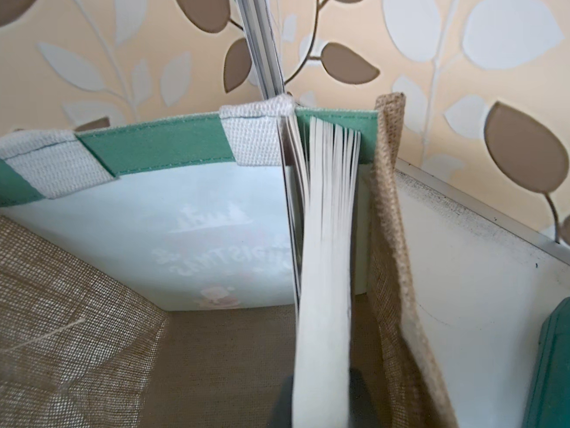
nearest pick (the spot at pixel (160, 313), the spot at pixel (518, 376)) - the spot at pixel (518, 376)
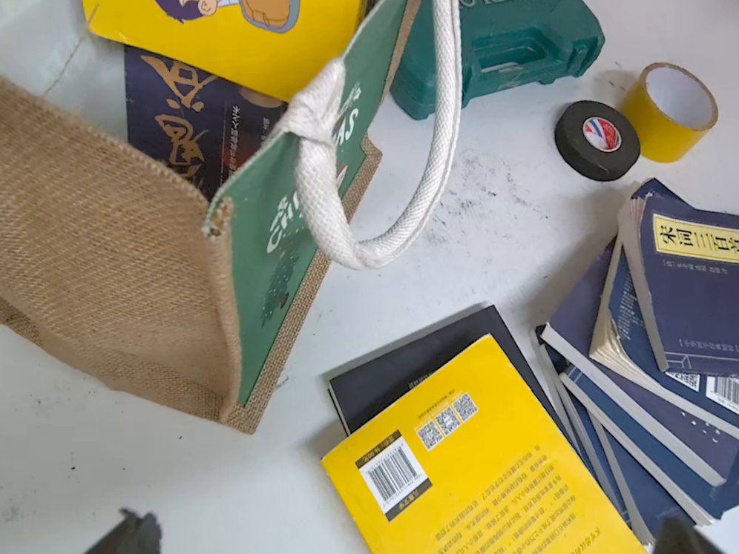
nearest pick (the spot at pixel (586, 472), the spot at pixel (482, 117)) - the spot at pixel (586, 472)
